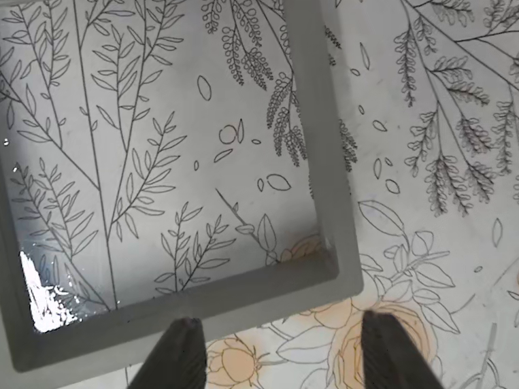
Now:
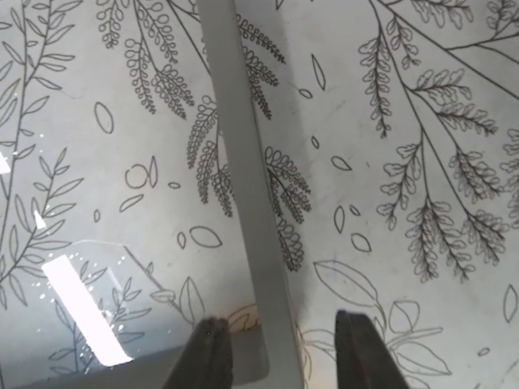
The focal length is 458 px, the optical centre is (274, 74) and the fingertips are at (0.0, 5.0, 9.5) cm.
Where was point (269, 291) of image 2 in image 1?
[336, 220]
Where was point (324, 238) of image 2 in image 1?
[366, 183]
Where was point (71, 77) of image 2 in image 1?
[179, 56]
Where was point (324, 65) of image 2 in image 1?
[369, 51]
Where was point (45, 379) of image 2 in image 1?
[150, 298]
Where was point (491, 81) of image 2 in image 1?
[486, 65]
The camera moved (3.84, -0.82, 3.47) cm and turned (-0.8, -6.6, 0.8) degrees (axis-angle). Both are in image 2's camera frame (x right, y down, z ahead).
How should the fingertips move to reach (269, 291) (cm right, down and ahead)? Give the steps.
In image 1: (336, 220)
Lens distortion: small
Corrected for the turn = (336, 220) rotated by (0.8, 6.6, -0.8) degrees = (392, 215)
Parallax in x = 392 - 269 = 123 px
Pixels from centre = 392 - 274 = 118 px
Depth = (focal length × move right - pixels from centre × move ahead) / parallax = (458 × 3.84 - 118 × 3.47) / 123 = (1758.72 - 409.46) / 123 = 1349.26 / 123 = 11.0 cm
Right of the camera ≈ -0.1 cm
Down from the camera ≈ 4.9 cm
From the fingertips = (right, down, depth) - fingertips = (-0.1, 4.9, 11.0) - (0.0, 5.0, 9.5) = (-0.1, -0.1, 1.5) cm
Between the fingers? maybe
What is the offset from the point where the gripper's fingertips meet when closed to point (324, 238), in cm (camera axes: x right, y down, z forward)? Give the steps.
In image 1: (366, 183)
Lens distortion: small
Corrected for the turn = (366, 183) rotated by (0.8, 6.6, -0.8) degrees = (424, 178)
Parallax in x = 424 - 324 = 100 px
Pixels from centre = 424 - 274 = 150 px
Depth = (focal length × move right - pixels from centre × move ahead) / parallax = (458 × 3.84 - 150 × 3.47) / 100 = (1758.72 - 520.5) / 100 = 1238.22 / 100 = 12.4 cm
Right of the camera ≈ 1.3 cm
Down from the camera ≈ 4.2 cm
From the fingertips = (right, down, depth) - fingertips = (1.3, 4.2, 12.4) - (0.0, 5.0, 9.5) = (1.3, -0.8, 2.9) cm
Between the fingers? no
